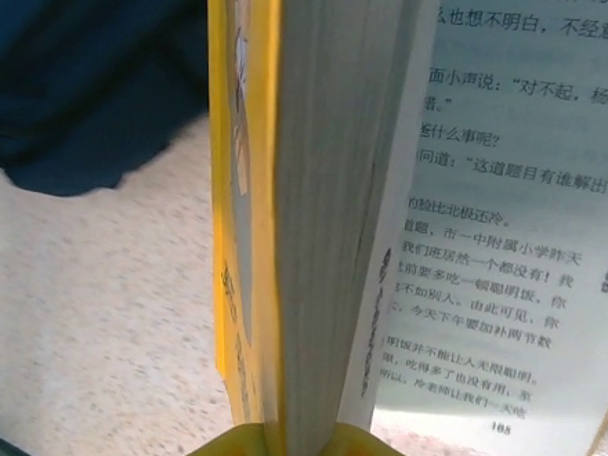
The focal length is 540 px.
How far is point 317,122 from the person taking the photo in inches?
2.50

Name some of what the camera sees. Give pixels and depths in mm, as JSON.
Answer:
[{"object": "printed page", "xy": [534, 167], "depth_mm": 189}, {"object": "yellow book", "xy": [314, 195], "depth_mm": 66}]

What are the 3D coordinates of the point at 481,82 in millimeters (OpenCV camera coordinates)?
(62, -51, 194)

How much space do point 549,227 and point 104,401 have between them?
12.63 inches

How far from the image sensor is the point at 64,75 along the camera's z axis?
0.876 ft

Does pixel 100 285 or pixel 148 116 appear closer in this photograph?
pixel 148 116

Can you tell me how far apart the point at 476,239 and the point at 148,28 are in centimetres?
16.7

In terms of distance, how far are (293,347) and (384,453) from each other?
2.4 cm

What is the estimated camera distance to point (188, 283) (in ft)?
1.030

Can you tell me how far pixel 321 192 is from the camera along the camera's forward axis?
0.067 metres

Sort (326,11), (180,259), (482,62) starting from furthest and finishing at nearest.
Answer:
(180,259), (482,62), (326,11)

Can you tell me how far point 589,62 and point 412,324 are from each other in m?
0.112

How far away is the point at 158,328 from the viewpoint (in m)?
0.334

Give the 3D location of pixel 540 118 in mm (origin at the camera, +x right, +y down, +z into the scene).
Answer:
(80, -37, 187)

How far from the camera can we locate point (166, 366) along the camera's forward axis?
1.085 ft

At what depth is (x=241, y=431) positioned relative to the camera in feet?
0.277

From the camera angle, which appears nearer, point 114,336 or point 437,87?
point 437,87

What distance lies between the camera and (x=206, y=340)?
1.007 ft
